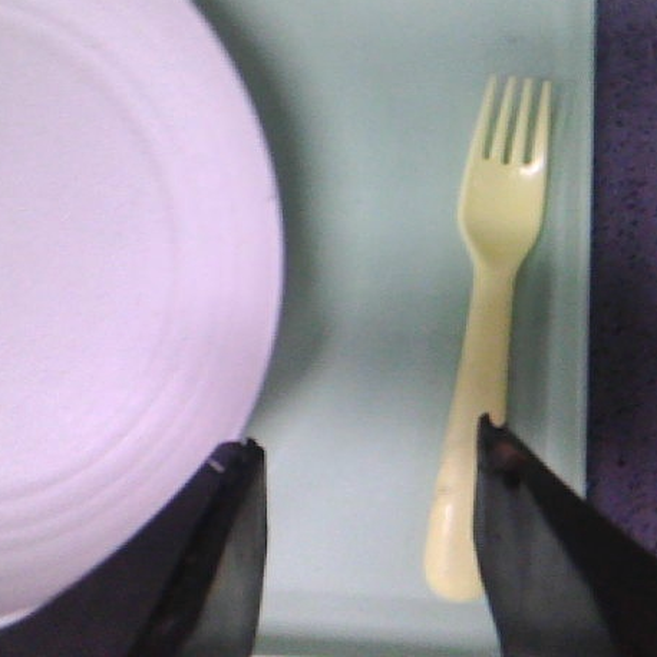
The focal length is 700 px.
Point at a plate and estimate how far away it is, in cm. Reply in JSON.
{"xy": [91, 225], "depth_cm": 22.4}
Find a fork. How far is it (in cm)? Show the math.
Pixel: (502, 194)
Edge pixels: (452, 600), (517, 79)
Size in the image = √((517 - 452)² + (600 - 79)²) = 525 px
Real size ≈ 15.9 cm
Distance = focal length × real size / size in the image = 700 × 15.9 / 525 = 21.2 cm
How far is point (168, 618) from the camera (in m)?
0.068
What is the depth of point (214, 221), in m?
0.220
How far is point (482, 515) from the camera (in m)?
0.108
